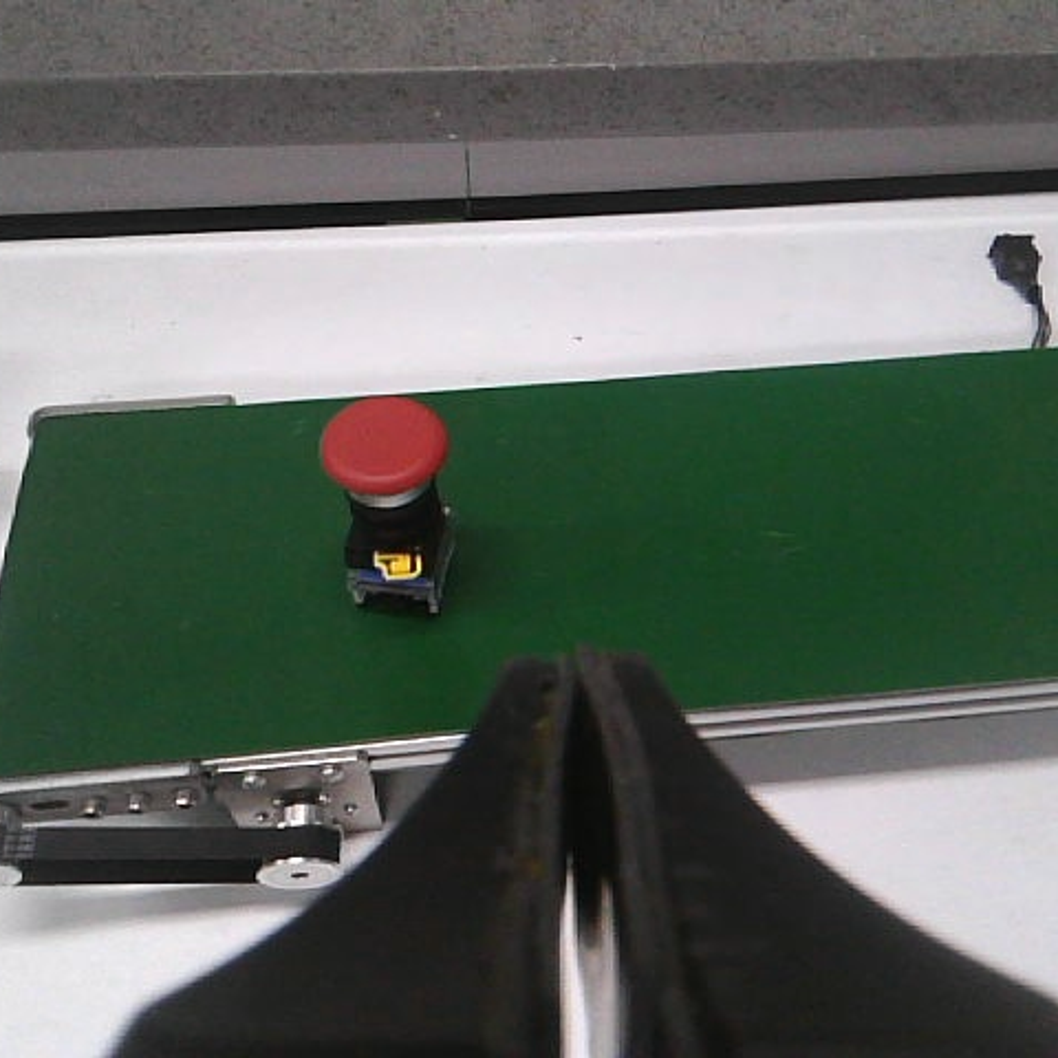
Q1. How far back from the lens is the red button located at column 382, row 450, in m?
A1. I'd say 0.321m.

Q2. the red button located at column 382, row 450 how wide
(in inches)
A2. It's about 1.5in across.

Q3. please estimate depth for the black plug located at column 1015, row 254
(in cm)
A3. The depth is 57.5cm.

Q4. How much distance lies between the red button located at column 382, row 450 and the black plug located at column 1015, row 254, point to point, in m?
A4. Looks like 0.401m.

